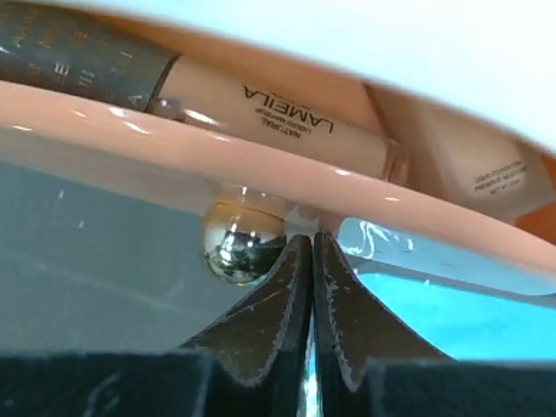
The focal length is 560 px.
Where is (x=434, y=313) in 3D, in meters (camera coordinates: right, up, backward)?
(0.103, -0.068, -0.366)

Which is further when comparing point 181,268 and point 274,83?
point 181,268

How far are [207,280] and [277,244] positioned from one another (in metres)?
0.221

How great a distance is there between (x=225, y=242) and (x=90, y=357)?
9.8 centimetres

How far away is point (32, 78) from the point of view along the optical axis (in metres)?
0.122

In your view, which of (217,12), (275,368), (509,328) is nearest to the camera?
(275,368)

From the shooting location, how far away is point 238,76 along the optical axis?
0.126 m

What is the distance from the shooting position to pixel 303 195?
0.352 ft

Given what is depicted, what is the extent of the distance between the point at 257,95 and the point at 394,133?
37mm

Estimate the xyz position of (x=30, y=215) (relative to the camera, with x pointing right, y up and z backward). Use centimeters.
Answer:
(-14.3, -0.4, -33.9)

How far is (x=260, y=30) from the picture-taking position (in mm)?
101

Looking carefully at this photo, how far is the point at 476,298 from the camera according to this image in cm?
37.1

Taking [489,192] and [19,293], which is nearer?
[489,192]

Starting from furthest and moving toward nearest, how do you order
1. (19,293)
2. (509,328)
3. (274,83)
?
(509,328) > (19,293) > (274,83)

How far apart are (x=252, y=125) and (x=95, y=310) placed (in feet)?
0.818

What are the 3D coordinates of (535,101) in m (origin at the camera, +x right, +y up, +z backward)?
(0.058, 0.024, -0.121)

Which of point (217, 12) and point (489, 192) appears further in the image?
point (489, 192)

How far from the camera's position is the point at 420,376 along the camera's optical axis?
3.3cm

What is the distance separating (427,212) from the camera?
11.1 cm

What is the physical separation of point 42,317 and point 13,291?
0.022m

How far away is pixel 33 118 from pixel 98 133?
12mm

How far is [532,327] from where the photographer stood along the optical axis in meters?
0.375

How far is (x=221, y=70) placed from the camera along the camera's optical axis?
0.125 m
